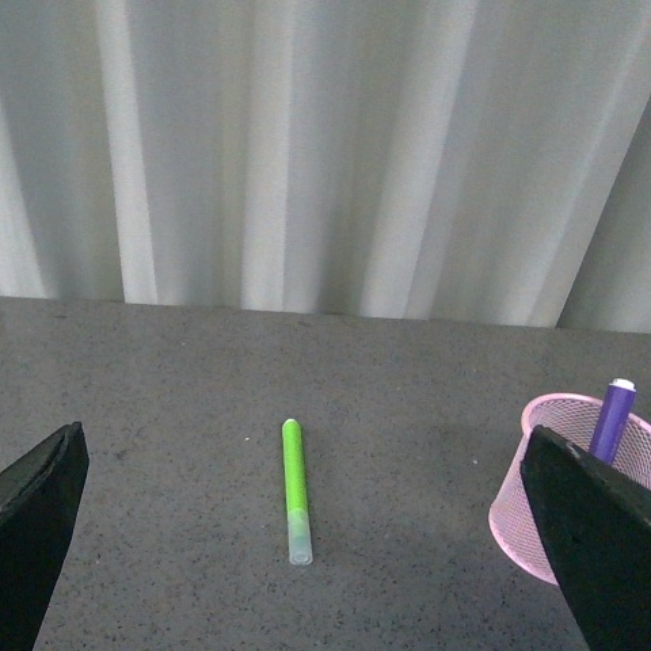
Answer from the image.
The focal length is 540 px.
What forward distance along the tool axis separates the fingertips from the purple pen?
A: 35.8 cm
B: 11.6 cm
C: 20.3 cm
C
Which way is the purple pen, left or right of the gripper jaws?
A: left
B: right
B
